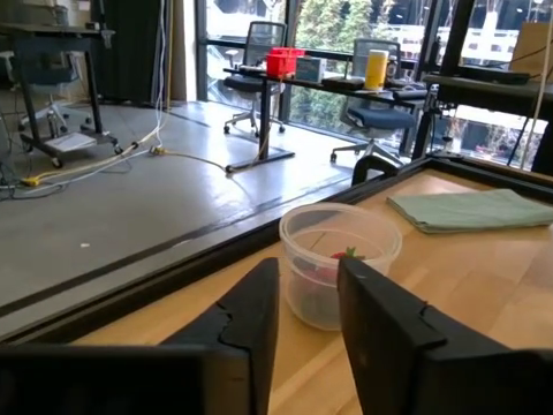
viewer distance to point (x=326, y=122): 368.5 centimetres.
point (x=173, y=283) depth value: 37.3 centimetres.
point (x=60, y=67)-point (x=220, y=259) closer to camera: Point (x=220, y=259).
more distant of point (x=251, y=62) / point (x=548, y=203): Point (x=251, y=62).
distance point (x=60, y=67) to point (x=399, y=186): 375.6 centimetres.
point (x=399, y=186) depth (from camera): 67.9 centimetres.
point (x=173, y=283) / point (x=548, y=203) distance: 65.4 centimetres.
